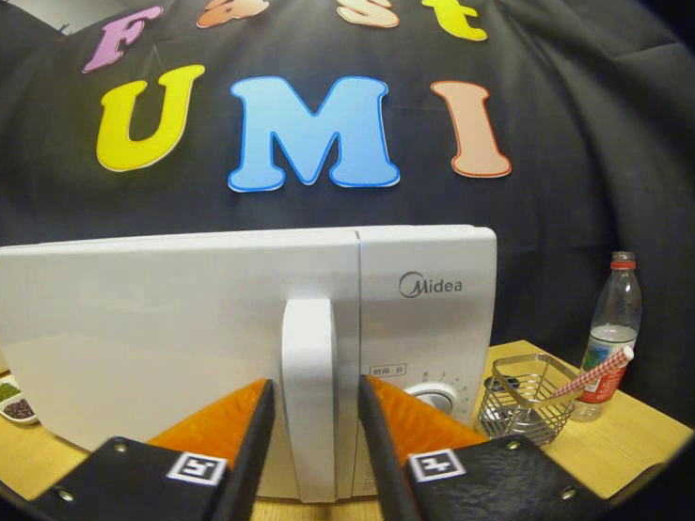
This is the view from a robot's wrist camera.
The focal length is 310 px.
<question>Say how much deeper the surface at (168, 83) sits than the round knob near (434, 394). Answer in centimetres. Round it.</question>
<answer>40 cm</answer>
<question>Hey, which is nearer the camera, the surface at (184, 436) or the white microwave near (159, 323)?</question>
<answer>the surface at (184, 436)</answer>
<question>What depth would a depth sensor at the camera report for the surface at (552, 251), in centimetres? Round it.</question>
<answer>62 cm</answer>
